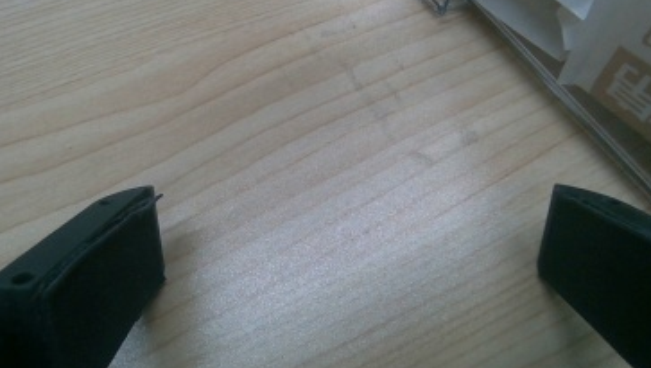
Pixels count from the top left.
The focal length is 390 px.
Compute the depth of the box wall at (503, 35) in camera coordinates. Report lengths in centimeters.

~14.0 centimeters

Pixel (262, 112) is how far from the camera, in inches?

~4.9 inches

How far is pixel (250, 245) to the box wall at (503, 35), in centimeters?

~11.4 centimeters

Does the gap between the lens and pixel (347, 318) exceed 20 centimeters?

no

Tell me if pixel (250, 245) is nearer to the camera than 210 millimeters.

yes

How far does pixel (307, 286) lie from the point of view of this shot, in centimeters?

~10.3 centimeters

